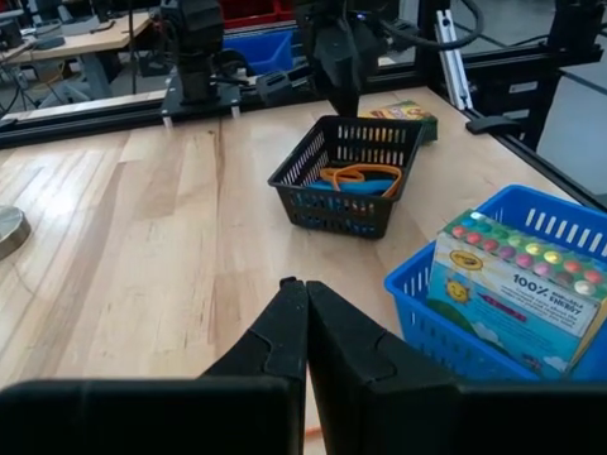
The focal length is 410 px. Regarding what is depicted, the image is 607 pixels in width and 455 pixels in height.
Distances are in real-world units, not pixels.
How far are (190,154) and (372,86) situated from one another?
0.313 m

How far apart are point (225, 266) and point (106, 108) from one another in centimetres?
47.6

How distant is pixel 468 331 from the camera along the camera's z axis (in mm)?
229

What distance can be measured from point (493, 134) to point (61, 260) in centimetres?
50.7

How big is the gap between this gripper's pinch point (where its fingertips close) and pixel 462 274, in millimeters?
132

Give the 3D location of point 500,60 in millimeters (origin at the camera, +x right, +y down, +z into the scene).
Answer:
(313, -268, 682)

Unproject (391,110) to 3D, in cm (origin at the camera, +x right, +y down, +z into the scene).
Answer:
(12.3, -16.5, 59.1)

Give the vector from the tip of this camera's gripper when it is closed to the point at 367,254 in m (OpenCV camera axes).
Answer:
(0.053, 0.003, 0.244)

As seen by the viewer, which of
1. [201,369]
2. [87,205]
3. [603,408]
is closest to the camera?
[603,408]

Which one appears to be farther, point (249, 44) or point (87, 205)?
point (249, 44)

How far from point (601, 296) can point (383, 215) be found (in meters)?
0.183

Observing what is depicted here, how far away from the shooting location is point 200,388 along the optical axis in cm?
3.4

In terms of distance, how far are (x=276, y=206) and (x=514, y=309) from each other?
0.861ft

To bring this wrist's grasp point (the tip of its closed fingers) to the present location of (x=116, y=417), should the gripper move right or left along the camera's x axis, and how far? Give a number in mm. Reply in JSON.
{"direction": "left", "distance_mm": 17}

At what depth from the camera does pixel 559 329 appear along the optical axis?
0.187 m

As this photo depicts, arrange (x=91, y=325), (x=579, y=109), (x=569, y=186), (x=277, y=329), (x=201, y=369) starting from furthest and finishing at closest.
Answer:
(x=579, y=109) → (x=569, y=186) → (x=91, y=325) → (x=201, y=369) → (x=277, y=329)

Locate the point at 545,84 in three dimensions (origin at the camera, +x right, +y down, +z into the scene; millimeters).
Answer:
(390, -232, 694)

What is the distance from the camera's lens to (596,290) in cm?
17.6

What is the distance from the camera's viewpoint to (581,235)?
29.5 centimetres

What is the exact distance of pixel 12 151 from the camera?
60.1 cm

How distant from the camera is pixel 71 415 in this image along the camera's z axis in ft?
0.110

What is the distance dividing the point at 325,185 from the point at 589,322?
0.912ft

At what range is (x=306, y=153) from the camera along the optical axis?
0.425m

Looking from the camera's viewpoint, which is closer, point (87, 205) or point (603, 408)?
point (603, 408)

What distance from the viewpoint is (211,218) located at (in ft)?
1.362

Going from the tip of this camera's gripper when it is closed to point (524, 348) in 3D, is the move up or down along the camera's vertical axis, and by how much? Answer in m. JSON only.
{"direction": "down", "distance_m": 0.038}

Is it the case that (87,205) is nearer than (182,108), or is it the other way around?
(87,205)
